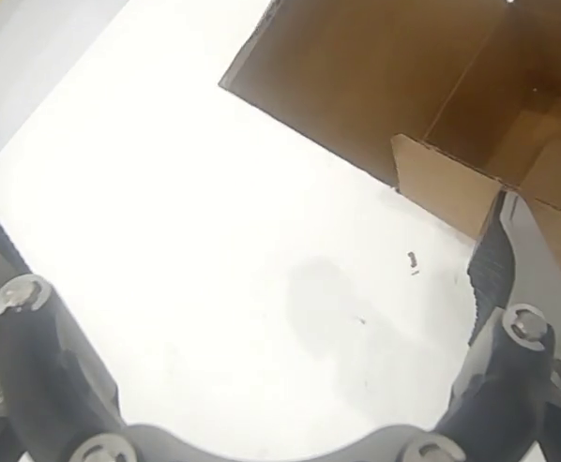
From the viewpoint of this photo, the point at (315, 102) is 5 in away.
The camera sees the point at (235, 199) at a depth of 13 in.
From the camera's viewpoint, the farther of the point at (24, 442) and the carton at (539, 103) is the carton at (539, 103).
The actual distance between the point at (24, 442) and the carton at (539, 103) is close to 9 in.
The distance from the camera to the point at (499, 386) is 3 in.
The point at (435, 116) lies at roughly 6 in from the camera.
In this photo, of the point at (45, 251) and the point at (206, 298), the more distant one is the point at (45, 251).
